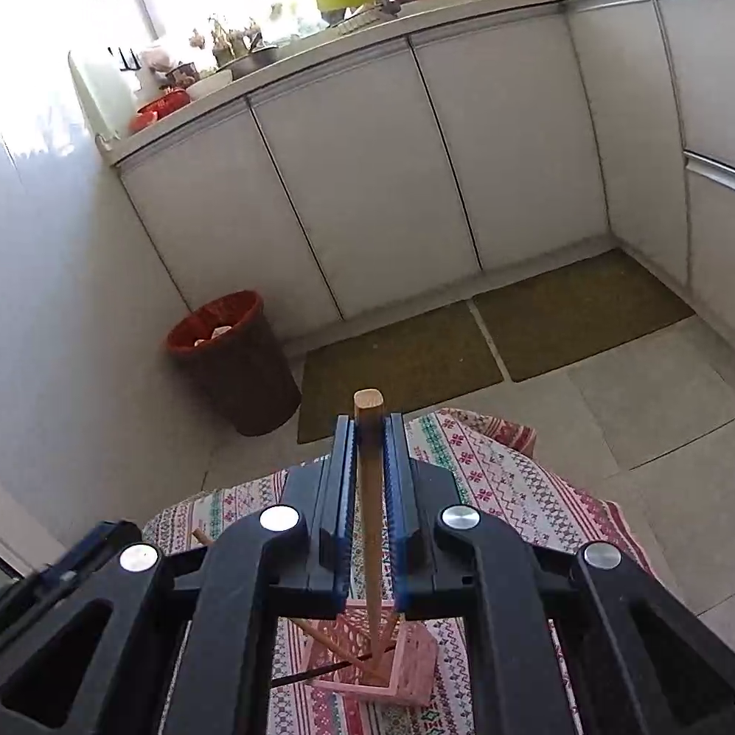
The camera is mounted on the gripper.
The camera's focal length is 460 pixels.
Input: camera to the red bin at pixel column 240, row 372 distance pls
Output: approx. 99.5cm
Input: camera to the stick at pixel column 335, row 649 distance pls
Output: approx. 27.1cm
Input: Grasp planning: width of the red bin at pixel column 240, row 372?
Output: approx. 22.3cm
